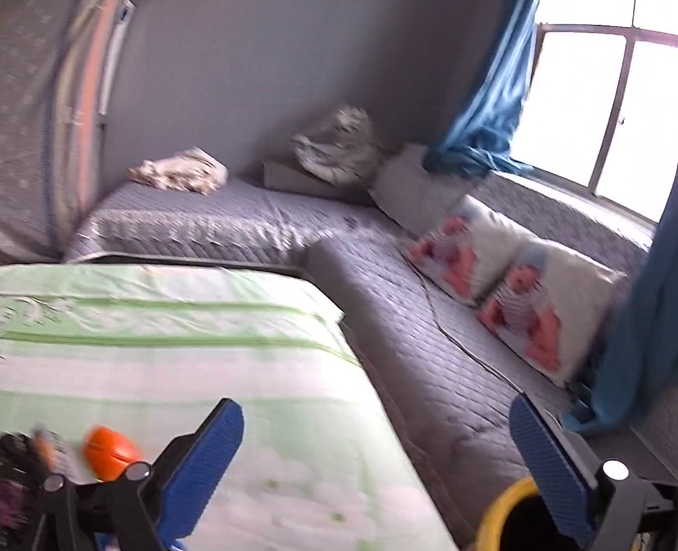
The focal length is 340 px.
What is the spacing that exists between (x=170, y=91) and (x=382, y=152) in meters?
1.464

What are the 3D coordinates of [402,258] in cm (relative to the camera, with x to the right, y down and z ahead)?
(25.3, -6.8, 135.7)

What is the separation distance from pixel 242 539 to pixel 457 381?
1.945 feet

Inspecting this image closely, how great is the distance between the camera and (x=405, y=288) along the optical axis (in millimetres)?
1089

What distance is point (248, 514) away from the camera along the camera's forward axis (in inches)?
8.98

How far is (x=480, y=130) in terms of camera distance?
169.0cm

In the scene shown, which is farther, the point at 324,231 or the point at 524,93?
the point at 524,93

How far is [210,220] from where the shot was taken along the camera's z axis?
4.127 ft

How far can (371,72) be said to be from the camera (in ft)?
6.763

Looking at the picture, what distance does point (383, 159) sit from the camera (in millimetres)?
2179

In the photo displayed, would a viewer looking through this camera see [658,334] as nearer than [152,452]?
No

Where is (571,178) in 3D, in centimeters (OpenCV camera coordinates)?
(123.0, -56.0, 147.6)

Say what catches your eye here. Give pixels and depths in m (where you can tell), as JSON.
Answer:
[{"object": "green floral cloth", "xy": [166, 350], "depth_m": 0.383}, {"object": "blue curtain", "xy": [675, 328]}, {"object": "grey quilted sofa", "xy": [420, 317], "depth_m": 0.917}]

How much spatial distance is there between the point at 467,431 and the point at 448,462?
0.071 metres

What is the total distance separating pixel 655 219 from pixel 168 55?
109.74 inches

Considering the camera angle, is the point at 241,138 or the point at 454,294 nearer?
the point at 454,294

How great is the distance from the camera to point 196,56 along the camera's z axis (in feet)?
5.448

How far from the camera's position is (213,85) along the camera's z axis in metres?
1.794
